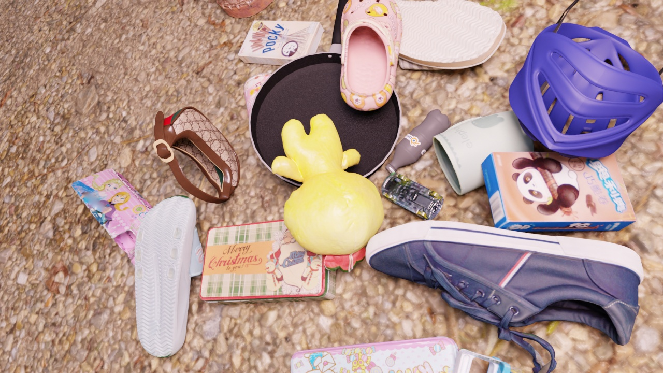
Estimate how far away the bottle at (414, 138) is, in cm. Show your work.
Endpoints: (445, 114), (388, 171)
Real size ≈ 11.3 cm
Size in pixels = √((445 - 388)² + (171 - 114)²) = 81 px
Focal length ≈ 480 px
Distance from the camera = focal length × real size / size in pixels = 480 × 11.3 / 81 = 67.0 cm
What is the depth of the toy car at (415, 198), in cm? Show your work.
Endpoints: (383, 182), (439, 210)
Real size ≈ 8.6 cm
Size in pixels = √((439 - 383)² + (210 - 182)²) = 63 px
Distance from the camera = focal length × real size / size in pixels = 480 × 8.6 / 63 = 65.5 cm
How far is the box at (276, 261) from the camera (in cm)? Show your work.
Endpoints: (201, 278), (335, 272)
Real size ≈ 19.3 cm
Size in pixels = √((335 - 201)² + (278 - 272)²) = 134 px
Distance from the camera = focal length × real size / size in pixels = 480 × 19.3 / 134 = 69.1 cm
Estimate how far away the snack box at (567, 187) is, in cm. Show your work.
Endpoints: (486, 191), (627, 192)
Real size ≈ 16.0 cm
Size in pixels = √((627 - 486)² + (192 - 191)²) = 141 px
Distance from the camera = focal length × real size / size in pixels = 480 × 16.0 / 141 = 54.5 cm
